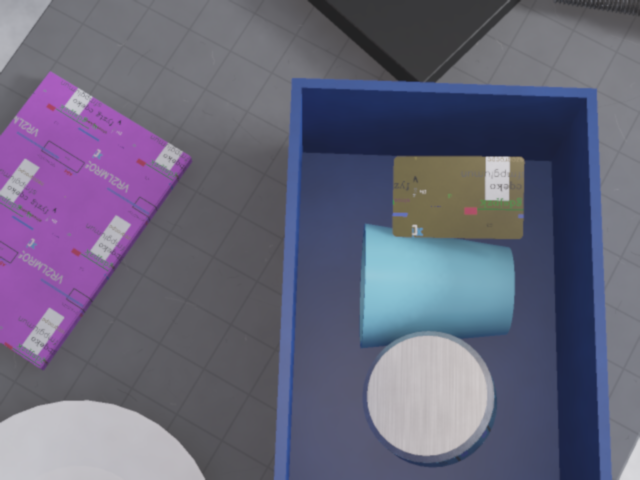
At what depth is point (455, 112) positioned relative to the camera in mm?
801

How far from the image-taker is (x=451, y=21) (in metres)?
0.889

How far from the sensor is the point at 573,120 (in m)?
0.807

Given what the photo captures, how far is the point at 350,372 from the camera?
0.834m

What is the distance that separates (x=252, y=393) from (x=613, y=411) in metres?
0.255

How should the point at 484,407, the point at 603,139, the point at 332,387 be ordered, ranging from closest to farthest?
the point at 484,407
the point at 332,387
the point at 603,139

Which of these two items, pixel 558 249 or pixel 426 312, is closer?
pixel 426 312

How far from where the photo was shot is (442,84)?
77.2 cm

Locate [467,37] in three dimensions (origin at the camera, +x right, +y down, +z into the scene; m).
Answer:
(0.111, -0.152, 0.885)

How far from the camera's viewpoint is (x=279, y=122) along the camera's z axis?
2.927ft

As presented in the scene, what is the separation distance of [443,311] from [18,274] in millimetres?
306

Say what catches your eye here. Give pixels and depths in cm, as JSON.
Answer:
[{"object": "cup", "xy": [432, 287], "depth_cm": 77.1}, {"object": "can", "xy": [430, 399], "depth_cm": 75.2}]

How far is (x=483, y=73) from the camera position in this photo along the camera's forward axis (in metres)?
0.906

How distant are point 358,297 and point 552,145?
17.8 centimetres

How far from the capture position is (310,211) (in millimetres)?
868

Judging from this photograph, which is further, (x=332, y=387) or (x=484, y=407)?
(x=332, y=387)

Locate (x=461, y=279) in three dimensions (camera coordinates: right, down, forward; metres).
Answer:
(0.093, 0.026, 0.775)

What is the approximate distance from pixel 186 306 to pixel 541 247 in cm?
26.2
